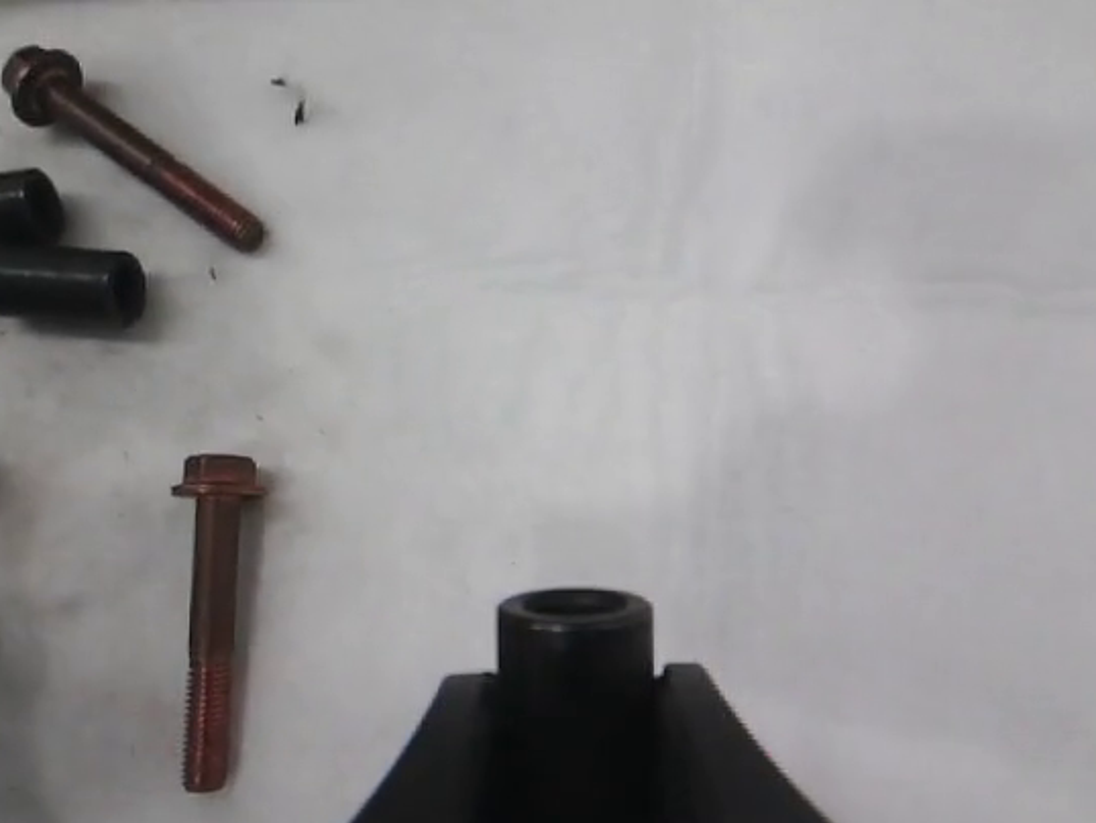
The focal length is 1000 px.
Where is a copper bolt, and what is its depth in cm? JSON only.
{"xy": [218, 483], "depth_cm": 21.0}
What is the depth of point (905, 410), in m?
0.215
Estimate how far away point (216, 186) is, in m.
0.224
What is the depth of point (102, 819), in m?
0.209
